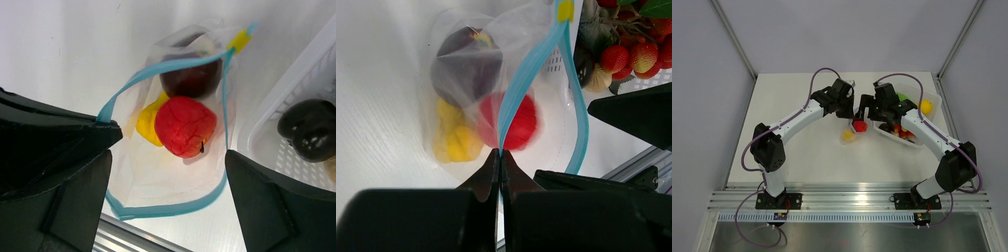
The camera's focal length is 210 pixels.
Q: Depth of the zip-top bag at 157,183 from the viewer (mm)?
A: 361 millimeters
Q: My fingers vs the zip-top bag at 157,183: how far apart, left to right (mm)?
A: left by 20 millimeters
